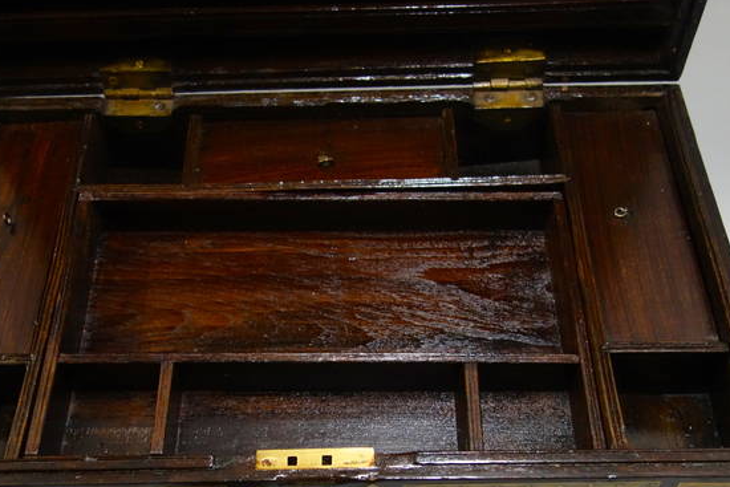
### How long is the box interior tray at (321, 281) from one end to the other?
31.0 centimeters

### Estimate the camera's range to the box interior tray at (321, 281).
91.7 centimeters

### how long is the brass latch plate at (315, 458) actually, not in the image
6.4 centimeters

### Along the viewing direction, how far away is the brass latch plate at (315, 458)?
74.6 centimeters

